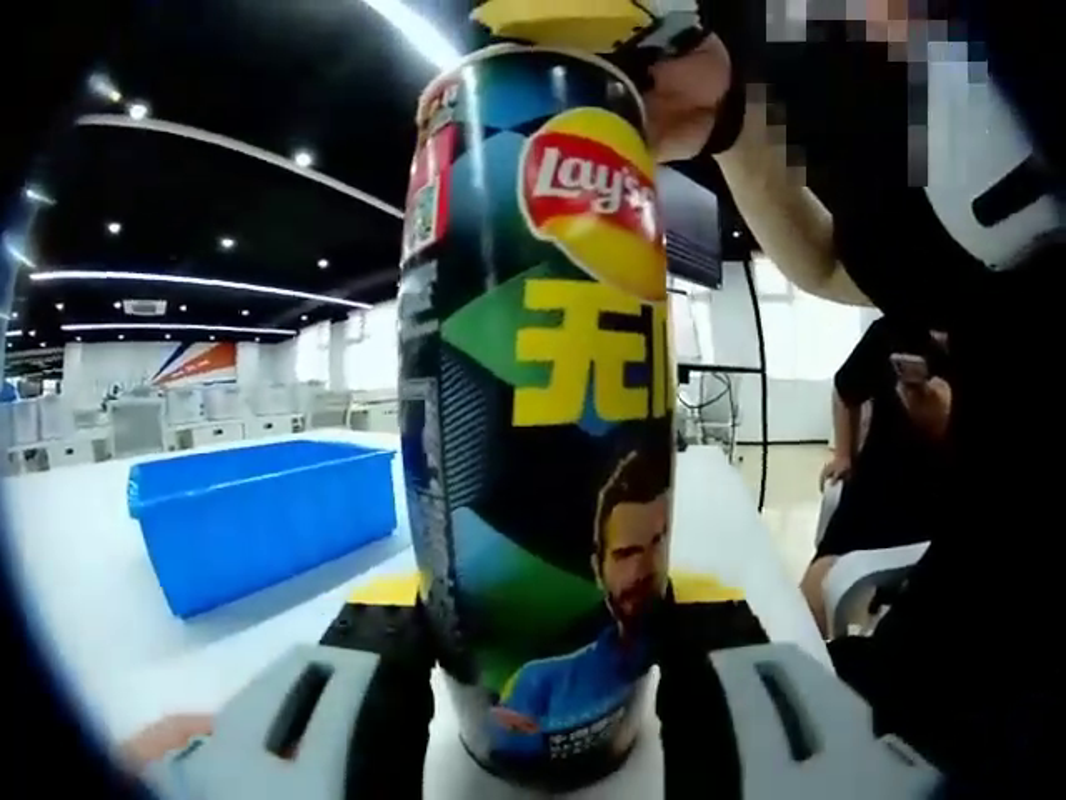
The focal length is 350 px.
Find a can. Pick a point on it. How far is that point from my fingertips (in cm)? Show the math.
Where the fingertips would meet: at (539, 540), depth ≈ 12.4 cm
Can: at (538, 384), depth ≈ 5.6 cm
Ahead = object depth − fingertip depth = 5.6 − 12.4 = -6.8 cm
Right of the fingertips ≈ 0.1 cm
Down from the fingertips ≈ -5.4 cm
Distance = √(ahead² + right² + down²) = √((-6.8)² + 0.1² + (-5.4)²) = 8.7 cm
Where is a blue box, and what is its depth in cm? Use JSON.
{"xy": [293, 520], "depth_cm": 18.7}
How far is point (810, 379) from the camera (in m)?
3.759
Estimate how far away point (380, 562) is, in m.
0.223
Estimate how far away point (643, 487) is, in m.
0.063
